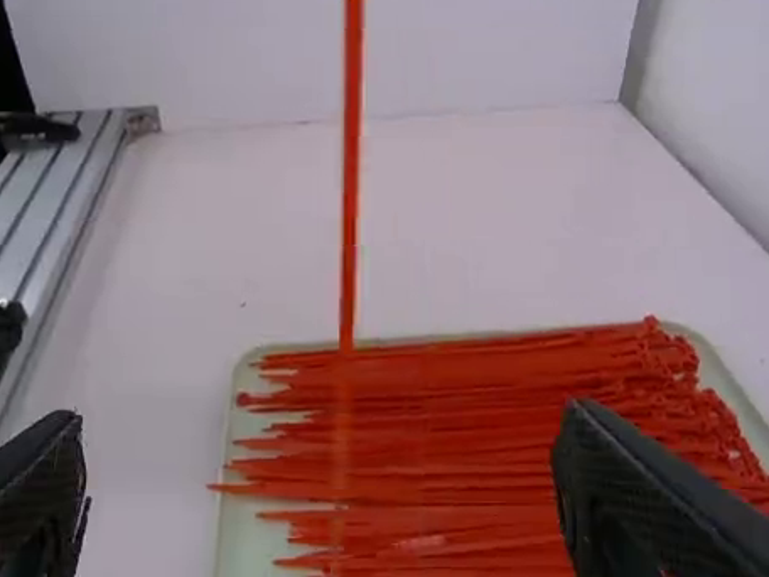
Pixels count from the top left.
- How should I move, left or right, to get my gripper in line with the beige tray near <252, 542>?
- Left, I think.
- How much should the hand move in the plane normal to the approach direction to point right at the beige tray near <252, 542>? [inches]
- Move the gripper 1.7 in to the left and 11.6 in down.
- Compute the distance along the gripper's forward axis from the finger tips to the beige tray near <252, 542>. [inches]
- The beige tray near <252, 542> is 8.0 in ahead.
